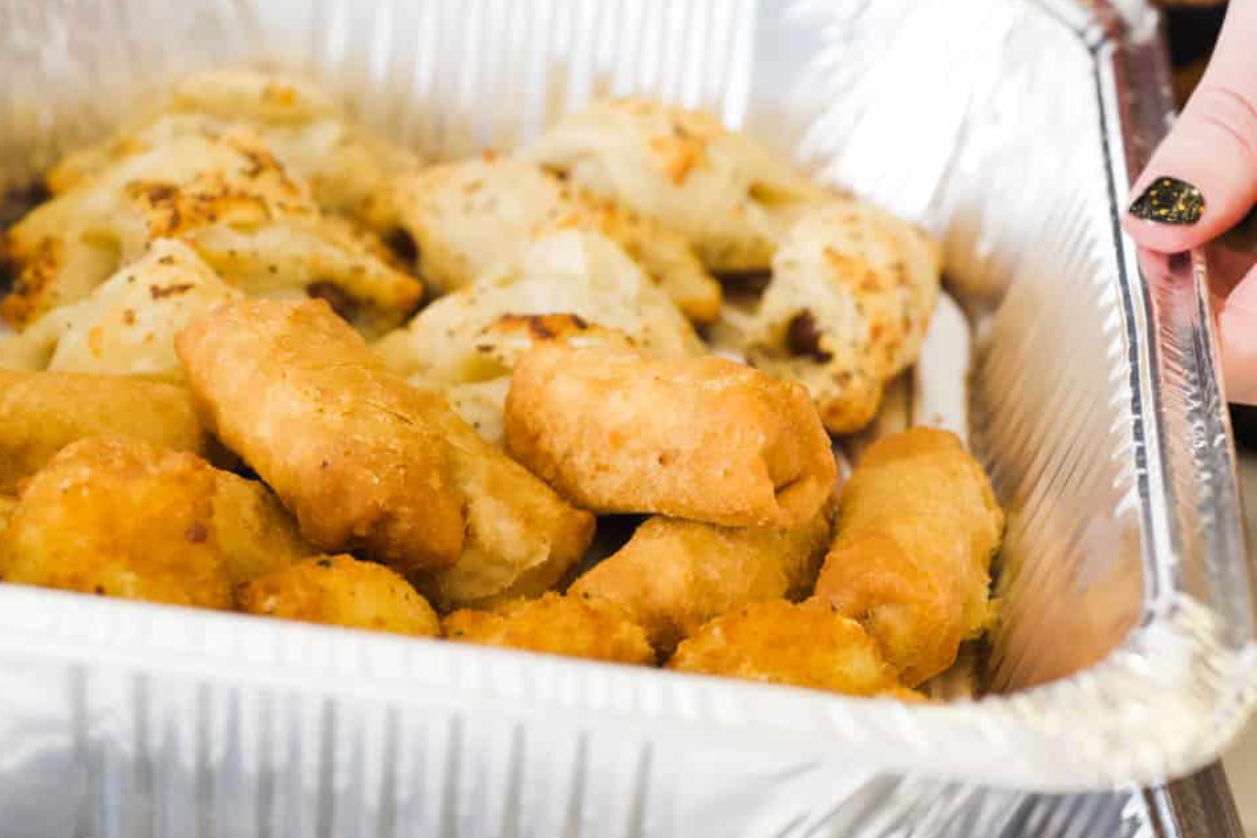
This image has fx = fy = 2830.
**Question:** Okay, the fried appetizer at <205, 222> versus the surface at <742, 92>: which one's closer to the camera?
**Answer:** the fried appetizer at <205, 222>

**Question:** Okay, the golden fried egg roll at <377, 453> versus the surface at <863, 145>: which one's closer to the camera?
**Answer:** the golden fried egg roll at <377, 453>

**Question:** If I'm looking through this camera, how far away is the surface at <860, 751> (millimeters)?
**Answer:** 455 mm

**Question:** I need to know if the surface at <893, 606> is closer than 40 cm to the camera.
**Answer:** no

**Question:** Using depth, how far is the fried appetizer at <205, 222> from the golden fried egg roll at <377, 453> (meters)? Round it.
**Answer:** 0.12 m

